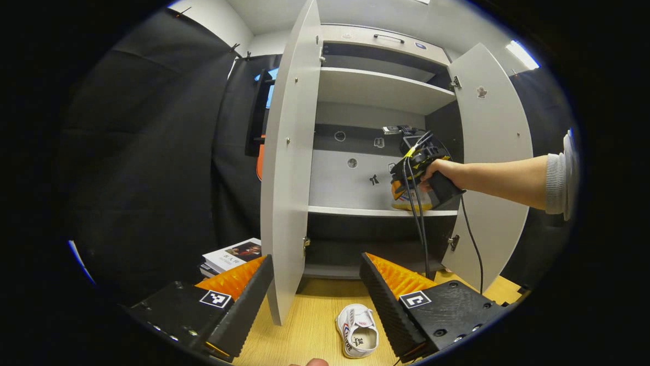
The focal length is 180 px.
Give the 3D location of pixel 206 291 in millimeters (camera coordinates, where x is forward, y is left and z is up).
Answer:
(65, 68, -72)

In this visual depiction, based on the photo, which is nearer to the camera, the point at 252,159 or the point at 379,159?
the point at 379,159

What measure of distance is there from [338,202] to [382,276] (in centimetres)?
58.3

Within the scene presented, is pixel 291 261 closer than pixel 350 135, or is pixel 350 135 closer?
pixel 291 261

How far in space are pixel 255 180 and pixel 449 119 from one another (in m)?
0.940

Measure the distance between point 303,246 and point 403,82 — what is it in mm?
588

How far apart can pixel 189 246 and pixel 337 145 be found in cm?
89.4

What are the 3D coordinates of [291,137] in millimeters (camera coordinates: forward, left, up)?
(221, 44, 68)

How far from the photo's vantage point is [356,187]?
2.225ft

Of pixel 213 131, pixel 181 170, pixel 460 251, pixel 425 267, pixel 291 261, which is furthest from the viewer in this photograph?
pixel 213 131

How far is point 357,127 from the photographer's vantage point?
0.661 meters

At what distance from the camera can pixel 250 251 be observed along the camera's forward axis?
56.6 centimetres

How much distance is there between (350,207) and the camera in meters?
0.685

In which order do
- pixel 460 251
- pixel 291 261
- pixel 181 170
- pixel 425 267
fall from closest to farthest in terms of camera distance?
1. pixel 291 261
2. pixel 460 251
3. pixel 425 267
4. pixel 181 170

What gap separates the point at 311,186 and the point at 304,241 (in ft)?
1.101

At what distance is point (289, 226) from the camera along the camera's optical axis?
0.246 metres

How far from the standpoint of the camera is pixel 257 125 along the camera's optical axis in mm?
199

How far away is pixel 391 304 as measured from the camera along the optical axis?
0.069 meters

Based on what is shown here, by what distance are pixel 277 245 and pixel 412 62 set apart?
2.448 ft

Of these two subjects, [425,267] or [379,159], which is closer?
[425,267]

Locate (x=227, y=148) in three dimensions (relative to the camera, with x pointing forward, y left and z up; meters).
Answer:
(0.819, 0.519, 0.205)

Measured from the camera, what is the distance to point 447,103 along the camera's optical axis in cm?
45.5

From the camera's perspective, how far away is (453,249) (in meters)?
0.388
